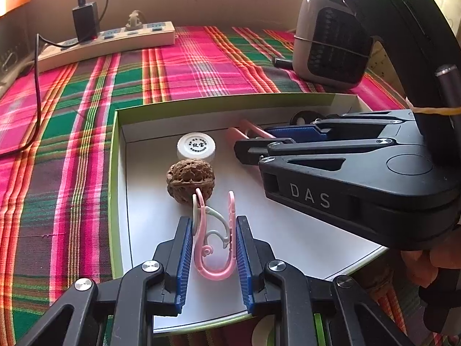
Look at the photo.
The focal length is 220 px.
gripper aperture needed for the walnut?
a) 10.4 cm b) 2.8 cm c) 5.4 cm
Answer:
b
I'd like the distance from the camera to the walnut.
a) 33.0 cm b) 13.0 cm c) 20.7 cm
Answer:
b
Estimate the distance from the camera to the plaid cloth at (25, 226).
a) 3.1 cm b) 6.1 cm c) 1.6 cm d) 12.2 cm
Answer:
d
What is the distance between the camera and the pink clip at (201, 210)?
a) 11.9 cm b) 6.6 cm
Answer:
a
